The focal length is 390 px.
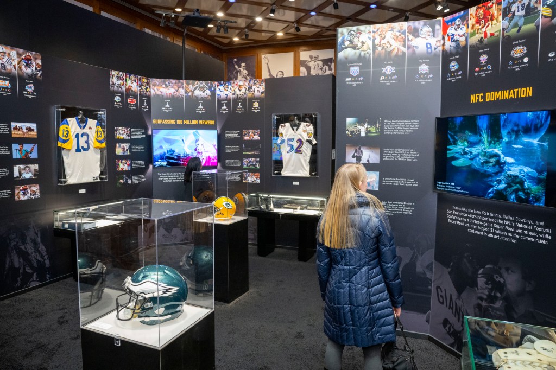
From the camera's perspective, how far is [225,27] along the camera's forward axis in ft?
26.0

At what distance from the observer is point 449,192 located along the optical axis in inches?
130

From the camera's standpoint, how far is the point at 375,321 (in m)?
2.34

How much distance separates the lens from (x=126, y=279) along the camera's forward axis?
6.76 feet

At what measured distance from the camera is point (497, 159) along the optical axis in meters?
2.86

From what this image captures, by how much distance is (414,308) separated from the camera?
12.0 feet

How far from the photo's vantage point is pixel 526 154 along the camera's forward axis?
2.64 meters

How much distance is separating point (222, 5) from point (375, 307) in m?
7.00

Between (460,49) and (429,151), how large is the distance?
890mm

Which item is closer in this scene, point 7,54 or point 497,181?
point 497,181

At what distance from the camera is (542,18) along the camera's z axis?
8.45 feet

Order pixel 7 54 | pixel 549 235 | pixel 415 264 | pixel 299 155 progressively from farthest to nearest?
pixel 299 155, pixel 7 54, pixel 415 264, pixel 549 235

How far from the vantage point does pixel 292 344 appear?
11.6 feet

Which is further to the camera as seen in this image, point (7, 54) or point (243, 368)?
point (7, 54)

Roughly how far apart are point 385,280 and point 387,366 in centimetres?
54

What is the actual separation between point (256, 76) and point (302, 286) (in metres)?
7.26

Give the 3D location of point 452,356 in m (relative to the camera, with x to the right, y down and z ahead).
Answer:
(1.50, 1.47, 3.34)

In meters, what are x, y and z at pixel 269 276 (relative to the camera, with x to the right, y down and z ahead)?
(-0.13, 1.30, 5.47)

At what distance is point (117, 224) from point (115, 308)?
0.49 meters

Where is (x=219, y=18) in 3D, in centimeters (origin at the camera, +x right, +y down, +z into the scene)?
(-123, -352, 821)

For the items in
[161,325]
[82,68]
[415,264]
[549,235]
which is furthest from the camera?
[82,68]

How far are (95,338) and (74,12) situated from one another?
518 centimetres

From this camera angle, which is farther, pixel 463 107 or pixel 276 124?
pixel 276 124
